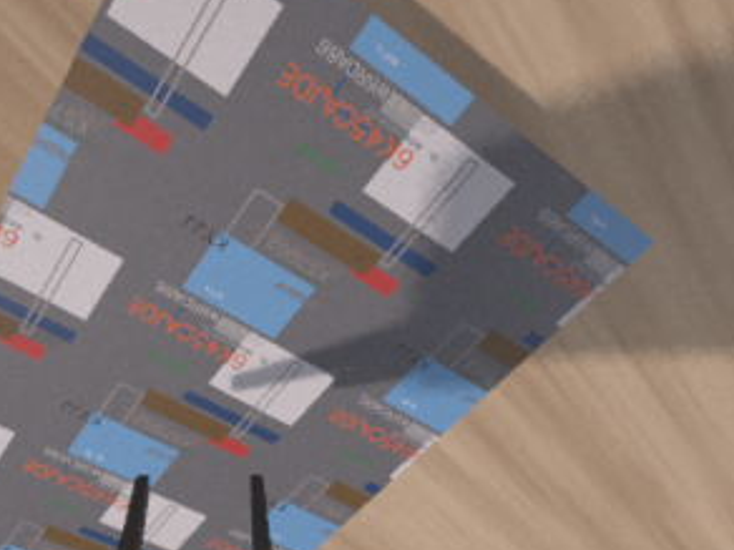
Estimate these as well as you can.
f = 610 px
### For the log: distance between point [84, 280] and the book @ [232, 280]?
36 millimeters

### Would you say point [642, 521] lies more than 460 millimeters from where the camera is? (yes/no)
No

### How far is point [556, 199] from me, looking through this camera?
156 millimeters

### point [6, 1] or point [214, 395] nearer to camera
Point [6, 1]

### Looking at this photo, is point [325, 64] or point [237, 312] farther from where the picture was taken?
Point [237, 312]

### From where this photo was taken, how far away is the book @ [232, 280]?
146 millimeters

